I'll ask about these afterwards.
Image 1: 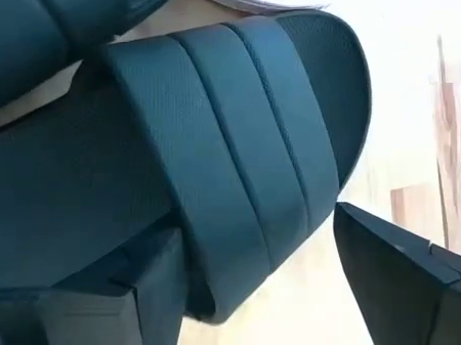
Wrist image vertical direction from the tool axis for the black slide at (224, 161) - Up.
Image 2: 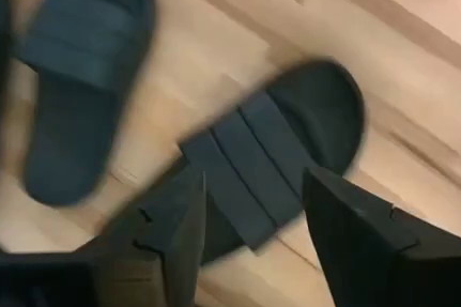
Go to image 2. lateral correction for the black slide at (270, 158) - Right.
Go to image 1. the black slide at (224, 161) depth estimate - 94 mm.
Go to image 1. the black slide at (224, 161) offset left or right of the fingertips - 16 mm left.
